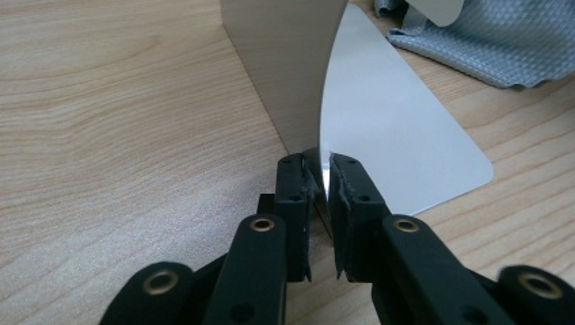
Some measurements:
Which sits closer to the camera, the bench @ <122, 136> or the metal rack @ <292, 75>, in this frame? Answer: the metal rack
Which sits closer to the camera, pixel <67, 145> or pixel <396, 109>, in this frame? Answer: pixel <67, 145>
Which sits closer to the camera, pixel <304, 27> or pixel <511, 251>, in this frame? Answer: pixel <304, 27>
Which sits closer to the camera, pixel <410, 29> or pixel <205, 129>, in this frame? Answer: pixel <205, 129>
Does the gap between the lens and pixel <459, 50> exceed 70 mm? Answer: Yep.
